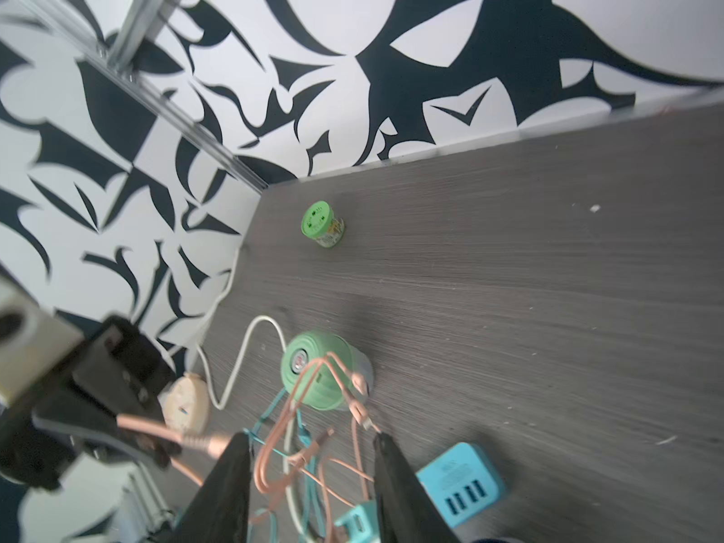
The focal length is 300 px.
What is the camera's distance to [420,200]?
0.51 m

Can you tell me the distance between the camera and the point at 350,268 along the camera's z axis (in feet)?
1.75

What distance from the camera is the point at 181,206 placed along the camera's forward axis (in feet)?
2.34

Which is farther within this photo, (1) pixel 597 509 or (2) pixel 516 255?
(2) pixel 516 255

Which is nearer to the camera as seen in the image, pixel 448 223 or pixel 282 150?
pixel 448 223

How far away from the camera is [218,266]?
0.80m

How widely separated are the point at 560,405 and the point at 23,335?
411mm

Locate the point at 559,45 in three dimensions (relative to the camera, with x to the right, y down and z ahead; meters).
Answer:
(0.217, -0.235, 0.371)

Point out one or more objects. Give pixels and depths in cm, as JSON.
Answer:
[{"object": "mint green grinder", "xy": [324, 374], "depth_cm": 34.0}, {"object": "small green jar", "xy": [323, 227], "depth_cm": 53.2}]

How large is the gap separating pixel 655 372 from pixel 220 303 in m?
0.77

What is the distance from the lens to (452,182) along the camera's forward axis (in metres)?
0.49

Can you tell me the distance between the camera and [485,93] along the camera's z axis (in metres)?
0.44

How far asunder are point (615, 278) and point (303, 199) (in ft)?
1.85

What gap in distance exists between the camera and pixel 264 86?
54.6cm

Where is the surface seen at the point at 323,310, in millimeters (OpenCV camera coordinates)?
(-71, 64, 530)

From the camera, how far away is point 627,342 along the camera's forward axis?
30.5 centimetres

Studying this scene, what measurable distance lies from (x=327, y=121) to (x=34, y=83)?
0.55 meters
